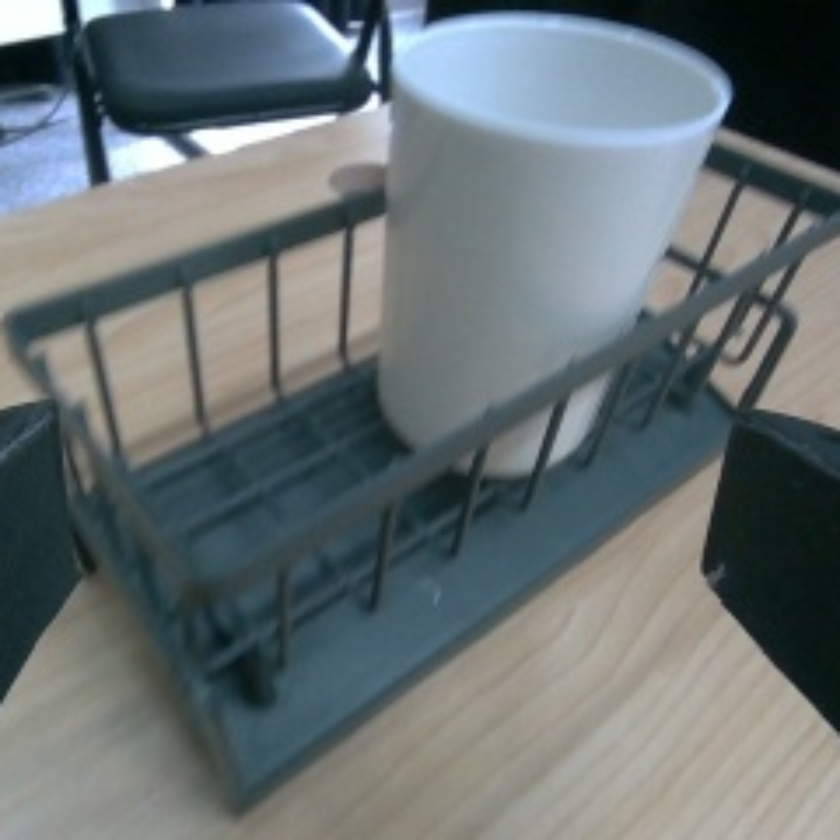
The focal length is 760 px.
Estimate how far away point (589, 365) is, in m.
0.177
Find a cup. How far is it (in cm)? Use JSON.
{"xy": [530, 225], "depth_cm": 15.9}
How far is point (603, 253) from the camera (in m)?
0.165
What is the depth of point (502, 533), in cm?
24.1
